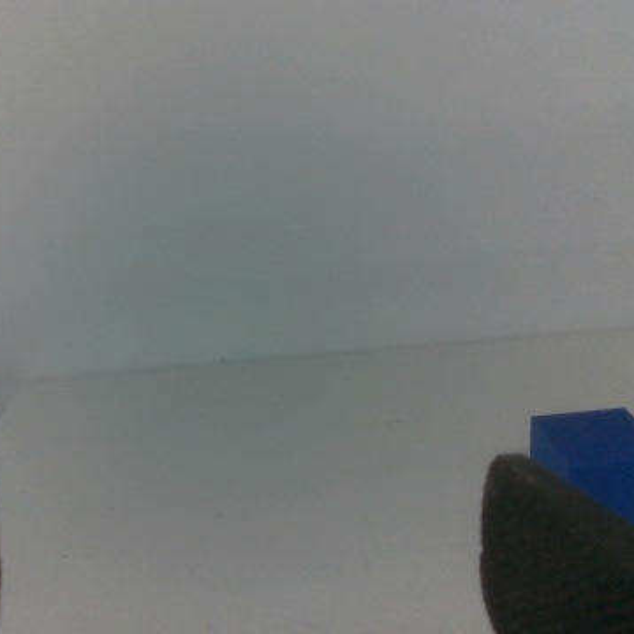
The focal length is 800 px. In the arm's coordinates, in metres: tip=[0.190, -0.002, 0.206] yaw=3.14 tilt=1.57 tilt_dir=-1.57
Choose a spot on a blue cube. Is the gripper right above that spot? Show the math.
Blue cube: pixel (594, 446)
Spot straight below the gripper: below the image
Offset right in the image ≈ 0.171 m
Offset up in the image ≈ 0.237 m
Image right, in the arm's axes = (cos(yaw), sin(yaw)) = (cos(3.14), sin(3.14)) = (-1.000, 0.002)
Image up, in the arm's axes = (-sin(yaw), cos(yaw)) = (-0.002, -1.000)
Move = offset right × image right + offset up × image up = 0.171 × (-1.000, 0.002) + 0.237 × (-0.002, -1.000) = (-0.171, -0.237) m
Target = tip + move = (0.190, -0.002) + (-0.171, -0.237) = (0.019, -0.239) m
Distance to move = √((-0.171)² + (-0.237)²) = 0.292 m
Lined up (within 0.02 m)? 0.292 ≥ 0.02, so no
